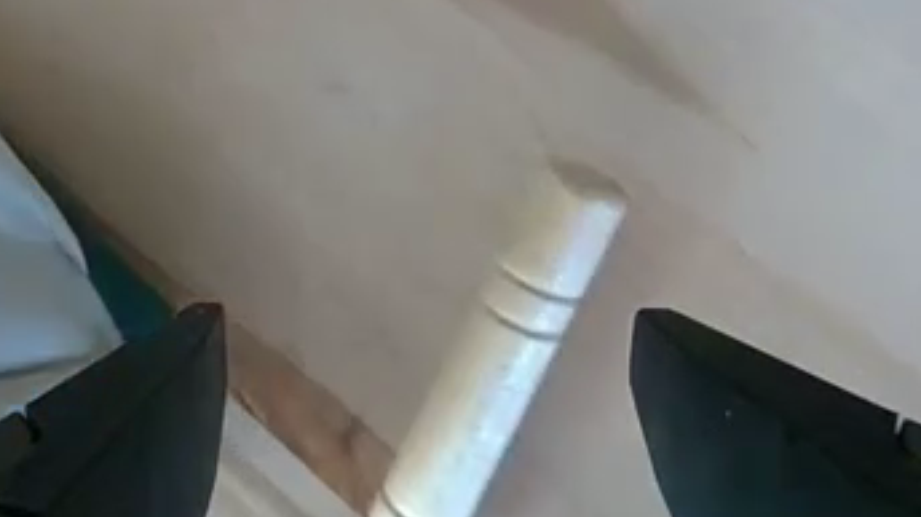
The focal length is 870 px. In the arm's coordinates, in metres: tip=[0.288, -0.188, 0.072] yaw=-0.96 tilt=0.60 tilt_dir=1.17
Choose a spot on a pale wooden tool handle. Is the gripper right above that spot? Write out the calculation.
Pale wooden tool handle: pixel (488, 397)
Going straight down, the gripper lands at: (502, 353)
Offset right in the picture ≈ -0.003 m
Offset up in the picture ≈ -0.008 m
Picture right, in the arm's axes = (cos(yaw), sin(yaw)) = (cos(-0.96), sin(-0.96)) = (0.574, -0.819)
Picture up, in the arm's axes = (-sin(yaw), cos(yaw)) = (0.819, 0.574)
Move = offset right · picture right + offset up · picture up = -0.003 · (0.574, -0.819) + (-0.008) · (0.819, 0.574) = (-0.008, -0.002) m
Goal = tip + move = (0.288, -0.188) + (-0.008, -0.002) = (0.280, -0.190) m
Distance to move = √((-0.008)² + (-0.002)²) = 0.008 m
Lined up (within 0.02 m)? 0.008 < 0.02, so yes
